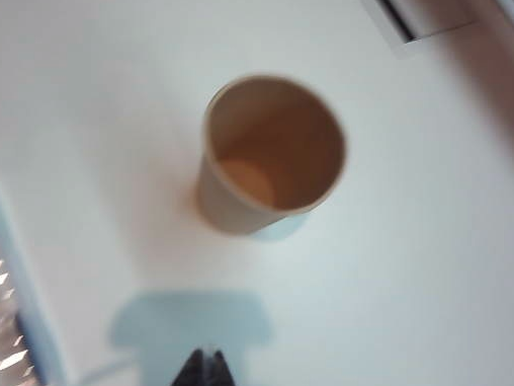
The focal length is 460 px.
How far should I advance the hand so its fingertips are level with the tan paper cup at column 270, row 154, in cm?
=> 19.8 centimeters or so.
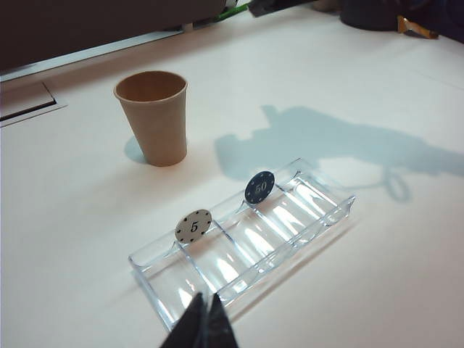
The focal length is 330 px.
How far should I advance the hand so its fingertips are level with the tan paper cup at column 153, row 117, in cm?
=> 26.0 centimeters or so.
